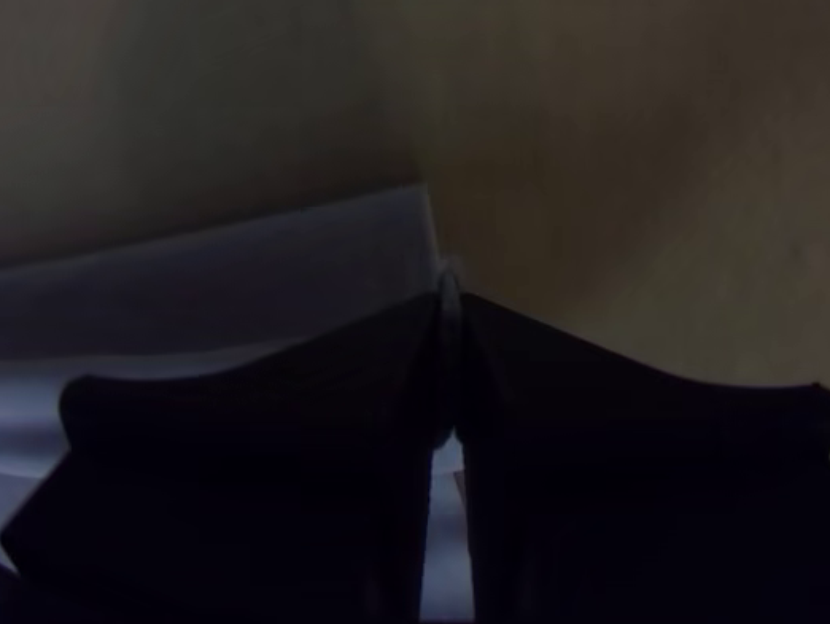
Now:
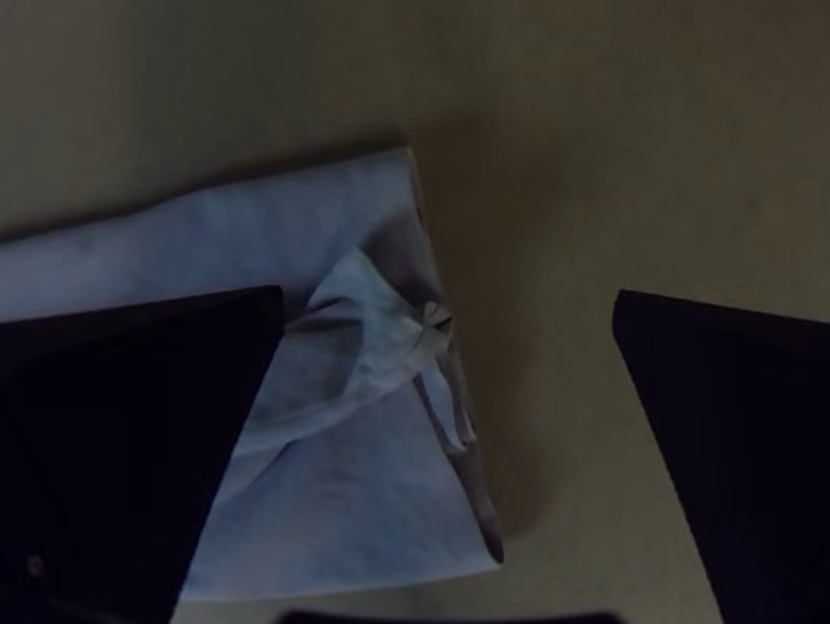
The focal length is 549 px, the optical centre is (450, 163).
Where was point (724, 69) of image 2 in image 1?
[760, 103]
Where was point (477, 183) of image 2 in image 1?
[498, 226]
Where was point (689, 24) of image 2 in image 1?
[723, 56]
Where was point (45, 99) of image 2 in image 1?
[43, 122]
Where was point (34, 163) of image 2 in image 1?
[28, 187]
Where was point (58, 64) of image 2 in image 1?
[57, 86]
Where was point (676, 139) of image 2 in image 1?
[712, 178]
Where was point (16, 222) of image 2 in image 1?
[8, 248]
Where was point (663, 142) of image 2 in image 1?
[698, 182]
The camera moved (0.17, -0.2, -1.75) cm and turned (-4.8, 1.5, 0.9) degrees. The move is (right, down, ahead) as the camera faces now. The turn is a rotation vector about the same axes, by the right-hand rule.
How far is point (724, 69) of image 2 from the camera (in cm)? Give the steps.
In image 1: (760, 103)
Lens distortion: too large to triangulate
Estimated depth ≈ 22.0 cm
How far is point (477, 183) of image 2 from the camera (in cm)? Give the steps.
In image 1: (498, 226)
Lens distortion: small
Without the rotation = (498, 226) rotated by (4.8, -1.5, -0.9) degrees = (484, 179)
Shift in x = 484 − 477 = 7 px, too small to triangulate
Estimated depth ≈ 21.4 cm
